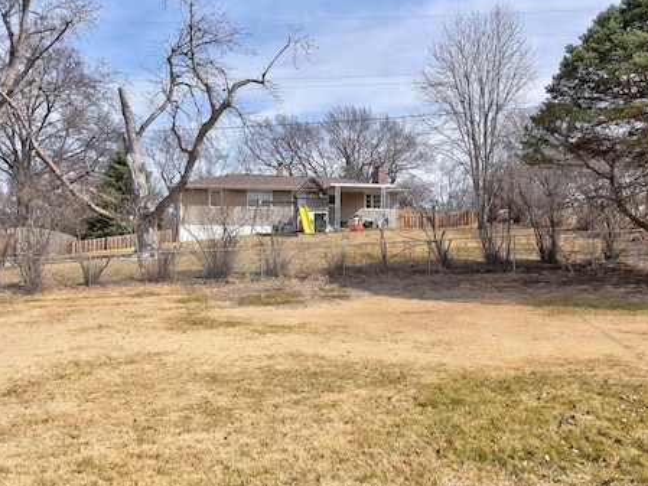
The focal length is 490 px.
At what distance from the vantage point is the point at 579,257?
718 inches

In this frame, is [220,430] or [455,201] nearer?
[220,430]

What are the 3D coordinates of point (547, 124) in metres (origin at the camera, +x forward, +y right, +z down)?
(14.97, 6.44, -3.44)

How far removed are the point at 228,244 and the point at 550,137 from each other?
10.5 m

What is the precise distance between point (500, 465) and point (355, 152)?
47.9 m

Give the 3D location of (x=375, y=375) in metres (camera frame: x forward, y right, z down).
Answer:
(6.10, 0.63, 1.64)

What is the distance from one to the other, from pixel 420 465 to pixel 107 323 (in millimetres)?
8075

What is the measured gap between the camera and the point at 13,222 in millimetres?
29452

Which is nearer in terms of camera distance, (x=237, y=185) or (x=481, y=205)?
(x=481, y=205)

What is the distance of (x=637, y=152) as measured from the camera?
13.6 meters

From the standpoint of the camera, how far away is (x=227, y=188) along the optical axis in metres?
33.2

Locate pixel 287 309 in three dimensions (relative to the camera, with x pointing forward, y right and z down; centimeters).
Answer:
(1168, -89, 160)

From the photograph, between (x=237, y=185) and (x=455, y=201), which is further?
(x=455, y=201)

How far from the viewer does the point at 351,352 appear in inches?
290

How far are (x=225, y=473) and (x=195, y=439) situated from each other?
72 centimetres

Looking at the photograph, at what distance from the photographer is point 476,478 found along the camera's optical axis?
3.63 metres

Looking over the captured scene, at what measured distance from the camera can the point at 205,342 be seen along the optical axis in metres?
8.15

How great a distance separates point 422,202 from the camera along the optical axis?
161 feet

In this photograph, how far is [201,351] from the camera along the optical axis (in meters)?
7.49

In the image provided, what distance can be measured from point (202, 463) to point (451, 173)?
3952 cm

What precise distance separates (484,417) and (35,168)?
37489 millimetres

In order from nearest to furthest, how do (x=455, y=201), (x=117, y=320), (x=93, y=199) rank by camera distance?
(x=117, y=320)
(x=93, y=199)
(x=455, y=201)

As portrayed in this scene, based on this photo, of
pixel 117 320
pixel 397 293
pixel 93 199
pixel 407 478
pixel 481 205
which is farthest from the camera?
pixel 93 199
